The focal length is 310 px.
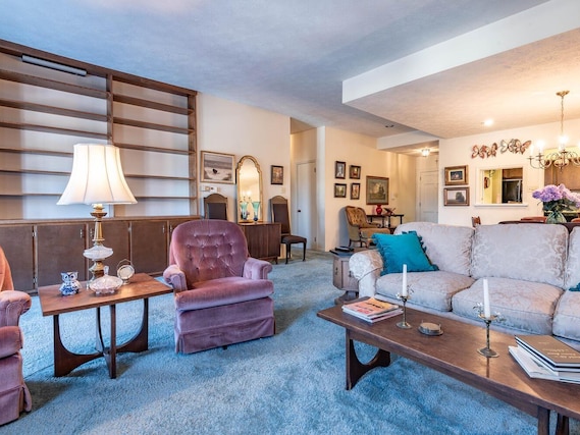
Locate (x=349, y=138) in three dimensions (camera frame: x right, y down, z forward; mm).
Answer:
(1381, -1858, 7312)

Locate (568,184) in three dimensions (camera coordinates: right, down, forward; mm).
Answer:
(5405, -635, 6049)

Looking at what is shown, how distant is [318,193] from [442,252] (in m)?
4.30

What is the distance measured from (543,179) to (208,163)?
5988mm

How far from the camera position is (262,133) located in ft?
19.1

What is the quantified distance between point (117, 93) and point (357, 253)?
13.0 ft

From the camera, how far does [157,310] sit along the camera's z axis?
3099mm

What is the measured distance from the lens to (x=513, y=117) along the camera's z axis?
5021 mm

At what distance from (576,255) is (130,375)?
314cm

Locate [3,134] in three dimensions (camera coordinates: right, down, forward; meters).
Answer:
(-3.34, -0.96, 3.69)

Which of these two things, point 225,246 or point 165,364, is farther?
point 225,246

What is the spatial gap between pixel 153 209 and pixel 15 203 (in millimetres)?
1572

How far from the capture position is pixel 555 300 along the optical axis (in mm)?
2000

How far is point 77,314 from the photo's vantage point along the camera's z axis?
2.97 metres

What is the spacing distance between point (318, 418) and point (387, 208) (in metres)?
7.18

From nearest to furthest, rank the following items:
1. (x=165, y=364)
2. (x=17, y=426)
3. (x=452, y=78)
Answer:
(x=17, y=426) → (x=165, y=364) → (x=452, y=78)

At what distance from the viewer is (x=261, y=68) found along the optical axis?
156 inches

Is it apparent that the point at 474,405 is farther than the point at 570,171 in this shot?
No

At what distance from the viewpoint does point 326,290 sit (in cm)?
378

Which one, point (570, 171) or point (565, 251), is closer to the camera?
point (565, 251)

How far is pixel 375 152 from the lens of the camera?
8036 mm

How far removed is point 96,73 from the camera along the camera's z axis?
162 inches

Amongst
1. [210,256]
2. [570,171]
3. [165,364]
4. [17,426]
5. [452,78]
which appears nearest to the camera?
[17,426]
